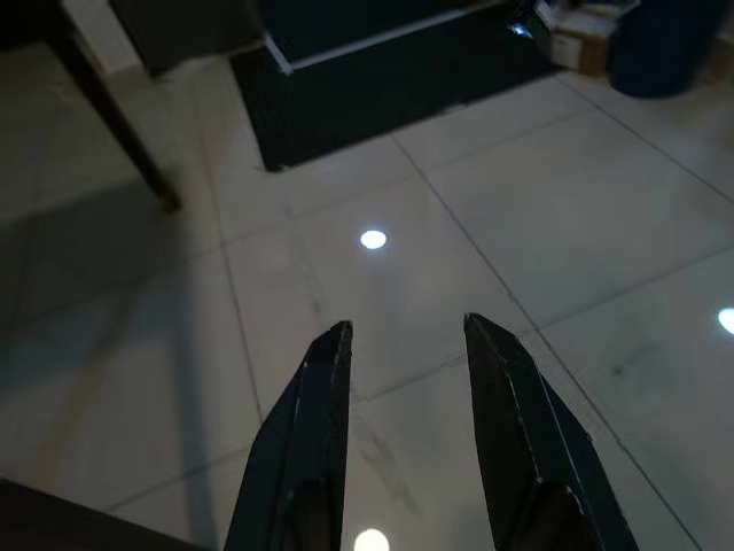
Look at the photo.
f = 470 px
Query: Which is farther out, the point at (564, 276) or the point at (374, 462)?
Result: point at (564, 276)
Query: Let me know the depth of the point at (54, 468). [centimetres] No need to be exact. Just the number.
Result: 86
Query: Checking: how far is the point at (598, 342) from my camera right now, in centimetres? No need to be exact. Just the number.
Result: 84
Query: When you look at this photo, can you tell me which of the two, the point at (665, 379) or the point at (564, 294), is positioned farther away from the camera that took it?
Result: point at (564, 294)
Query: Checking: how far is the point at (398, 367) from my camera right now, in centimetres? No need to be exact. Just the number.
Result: 87
